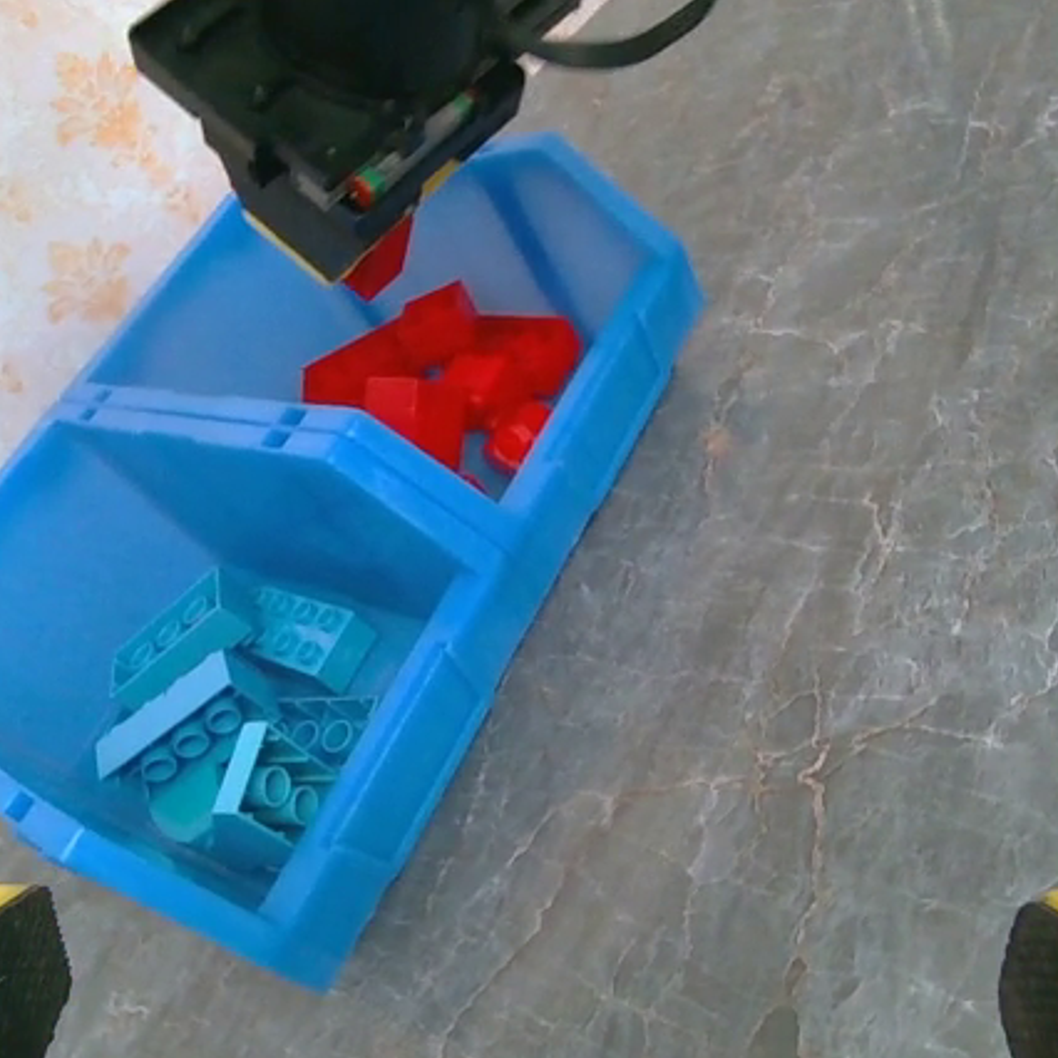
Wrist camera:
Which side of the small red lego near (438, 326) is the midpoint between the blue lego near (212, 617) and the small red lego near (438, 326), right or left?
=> left
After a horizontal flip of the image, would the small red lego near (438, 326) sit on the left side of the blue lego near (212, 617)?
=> yes
